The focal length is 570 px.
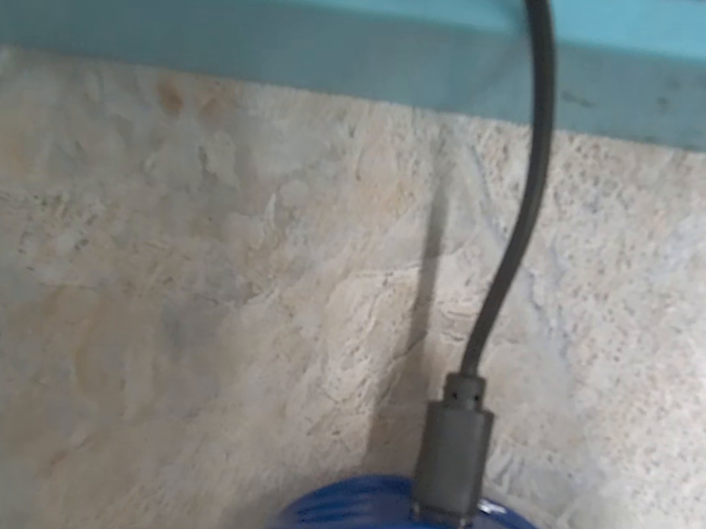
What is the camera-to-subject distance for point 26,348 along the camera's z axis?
9.9 centimetres

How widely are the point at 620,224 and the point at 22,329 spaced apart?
98mm

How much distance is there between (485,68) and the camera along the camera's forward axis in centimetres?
7.1

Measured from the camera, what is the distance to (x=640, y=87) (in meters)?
0.07

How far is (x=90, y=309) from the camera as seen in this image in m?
0.10

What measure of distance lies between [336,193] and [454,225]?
19 mm

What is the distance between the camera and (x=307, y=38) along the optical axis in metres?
0.07

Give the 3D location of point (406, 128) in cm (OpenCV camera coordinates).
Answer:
(0.8, -1.9, 8.9)

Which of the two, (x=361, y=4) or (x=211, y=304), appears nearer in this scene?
(x=361, y=4)

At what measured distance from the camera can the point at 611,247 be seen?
0.277 ft

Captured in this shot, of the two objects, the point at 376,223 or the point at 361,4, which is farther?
the point at 376,223

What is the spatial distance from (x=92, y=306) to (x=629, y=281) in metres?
0.09

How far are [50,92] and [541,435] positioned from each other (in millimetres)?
94

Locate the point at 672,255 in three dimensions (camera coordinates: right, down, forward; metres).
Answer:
(0.049, -0.001, 0.083)

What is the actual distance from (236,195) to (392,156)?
0.03 m

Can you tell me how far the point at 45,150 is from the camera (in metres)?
0.10

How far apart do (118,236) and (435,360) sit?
5.5 centimetres

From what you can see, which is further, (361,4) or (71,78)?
(71,78)

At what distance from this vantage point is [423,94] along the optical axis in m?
0.08

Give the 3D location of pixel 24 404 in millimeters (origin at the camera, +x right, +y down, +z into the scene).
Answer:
(-55, 23, 99)

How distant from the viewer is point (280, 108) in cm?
9.3
